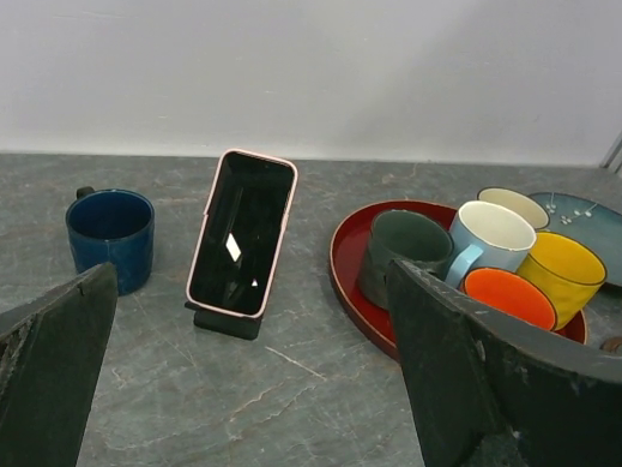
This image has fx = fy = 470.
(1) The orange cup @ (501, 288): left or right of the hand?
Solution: right
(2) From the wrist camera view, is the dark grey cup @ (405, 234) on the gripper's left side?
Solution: no
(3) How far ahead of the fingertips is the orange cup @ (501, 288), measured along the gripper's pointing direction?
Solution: approx. 15.8 centimetres
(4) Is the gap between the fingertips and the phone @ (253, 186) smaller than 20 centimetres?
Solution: no
